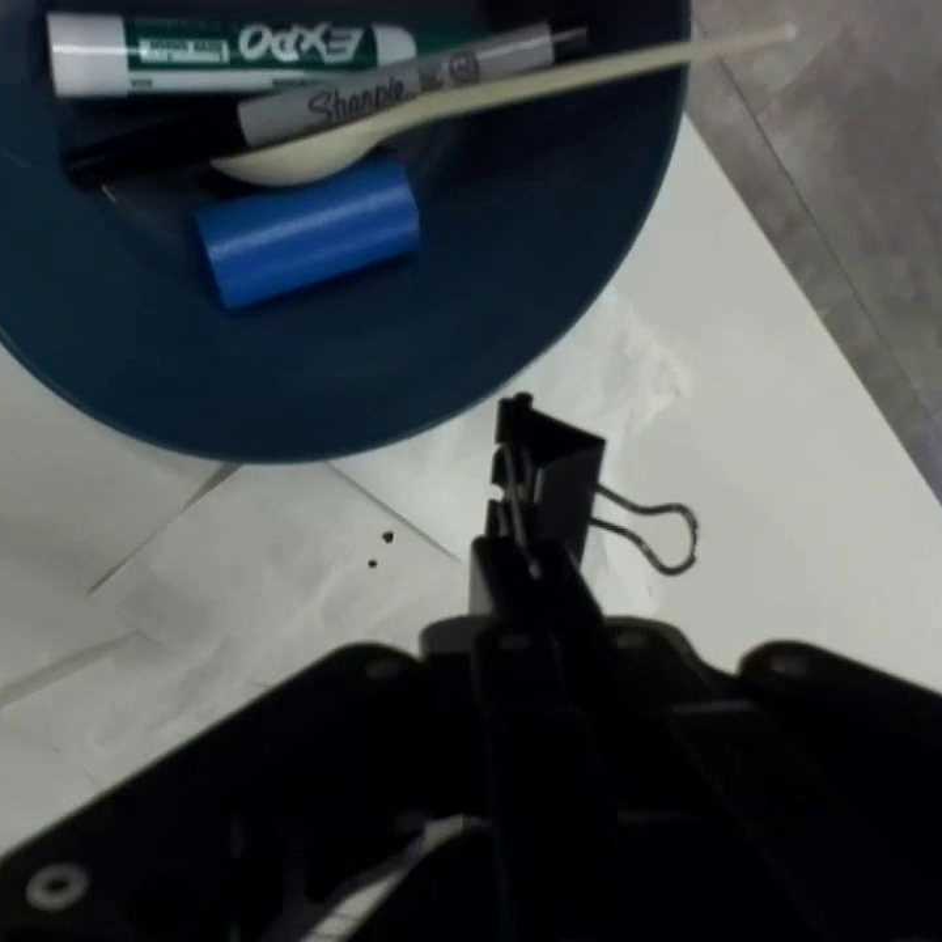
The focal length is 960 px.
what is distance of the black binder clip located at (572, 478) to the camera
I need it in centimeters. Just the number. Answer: 16.3
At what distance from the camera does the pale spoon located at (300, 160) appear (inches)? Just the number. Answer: 9.9
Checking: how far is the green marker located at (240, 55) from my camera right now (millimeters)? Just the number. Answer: 240
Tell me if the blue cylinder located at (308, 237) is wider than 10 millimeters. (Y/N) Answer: Y
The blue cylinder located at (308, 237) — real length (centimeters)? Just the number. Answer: 6.1
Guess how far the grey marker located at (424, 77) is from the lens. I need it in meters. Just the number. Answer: 0.242
